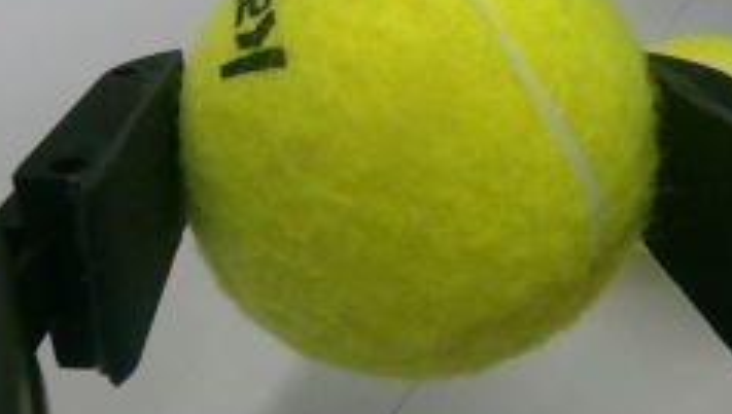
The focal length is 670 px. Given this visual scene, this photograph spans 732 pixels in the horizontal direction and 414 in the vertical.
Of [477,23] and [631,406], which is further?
[631,406]

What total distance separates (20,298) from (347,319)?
1.51 inches

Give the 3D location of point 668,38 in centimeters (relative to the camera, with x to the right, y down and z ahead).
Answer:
(12.4, -6.9, 26.9)

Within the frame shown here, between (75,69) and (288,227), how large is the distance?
171 mm

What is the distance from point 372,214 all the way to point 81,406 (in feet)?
0.42

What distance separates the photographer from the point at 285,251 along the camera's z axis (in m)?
0.09

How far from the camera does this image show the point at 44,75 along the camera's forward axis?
221 mm

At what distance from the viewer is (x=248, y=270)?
91 millimetres

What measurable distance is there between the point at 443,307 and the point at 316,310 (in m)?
0.02

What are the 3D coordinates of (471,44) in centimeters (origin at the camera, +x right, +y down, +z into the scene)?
(1.2, -1.9, 7.7)

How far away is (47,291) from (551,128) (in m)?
0.06

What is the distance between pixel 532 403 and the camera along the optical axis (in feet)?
0.62

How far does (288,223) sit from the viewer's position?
8.4 cm

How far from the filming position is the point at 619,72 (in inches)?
3.31

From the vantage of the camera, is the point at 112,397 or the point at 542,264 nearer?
the point at 542,264

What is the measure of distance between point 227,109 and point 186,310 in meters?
0.12

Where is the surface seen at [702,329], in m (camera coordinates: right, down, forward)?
(0.103, 0.037, 0.208)

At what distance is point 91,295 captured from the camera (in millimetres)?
79

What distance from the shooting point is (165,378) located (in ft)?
0.59

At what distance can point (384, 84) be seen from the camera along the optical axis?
0.08 meters

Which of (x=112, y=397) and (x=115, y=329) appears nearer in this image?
(x=115, y=329)
